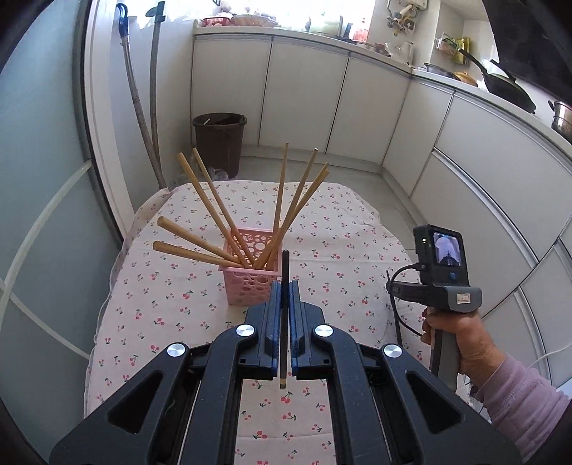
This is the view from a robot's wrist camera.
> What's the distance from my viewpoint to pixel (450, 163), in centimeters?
About 73.0 cm.
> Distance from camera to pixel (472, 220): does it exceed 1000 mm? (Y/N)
N
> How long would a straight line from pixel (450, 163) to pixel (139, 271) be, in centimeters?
About 112.6 cm apart.
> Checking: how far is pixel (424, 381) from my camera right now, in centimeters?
Depth: 4.7 cm.
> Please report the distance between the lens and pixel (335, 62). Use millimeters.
862 mm or so.
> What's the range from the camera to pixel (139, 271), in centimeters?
Close to 32.8 cm.
